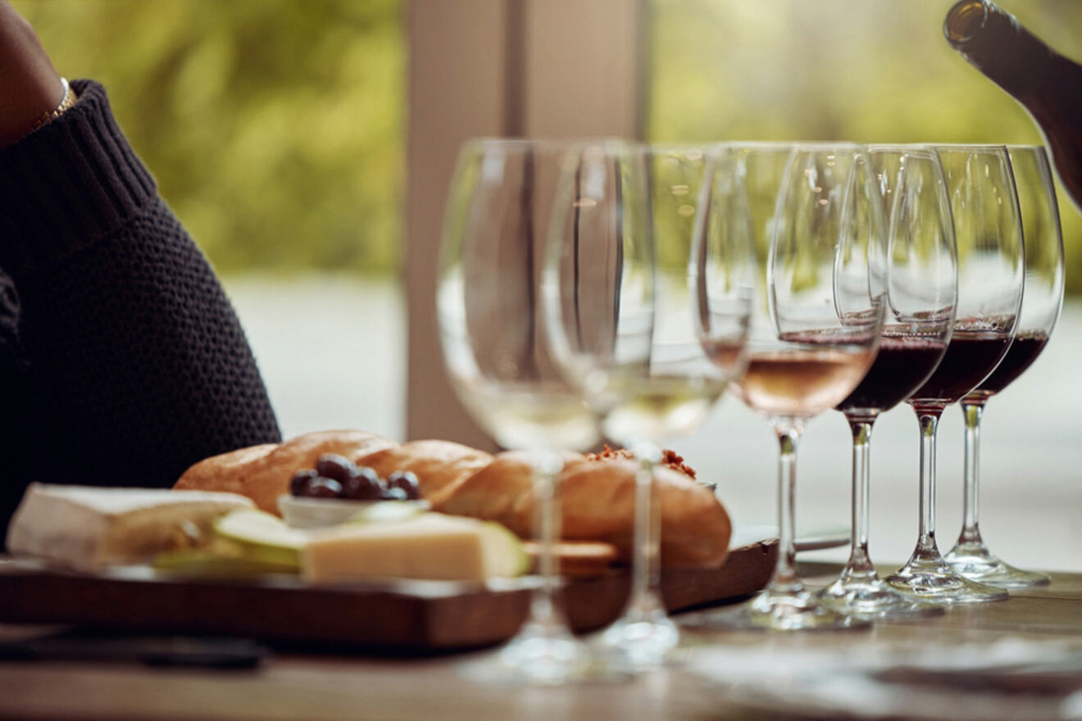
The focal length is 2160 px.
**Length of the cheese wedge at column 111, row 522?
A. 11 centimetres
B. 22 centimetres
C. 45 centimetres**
A

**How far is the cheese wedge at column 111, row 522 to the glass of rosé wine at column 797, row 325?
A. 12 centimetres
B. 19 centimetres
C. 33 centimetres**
C

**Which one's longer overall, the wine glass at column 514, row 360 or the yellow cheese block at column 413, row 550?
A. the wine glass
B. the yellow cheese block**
A

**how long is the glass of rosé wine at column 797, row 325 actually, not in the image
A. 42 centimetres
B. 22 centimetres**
B

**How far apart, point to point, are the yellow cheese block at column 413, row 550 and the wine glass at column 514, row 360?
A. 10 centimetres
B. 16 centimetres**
A

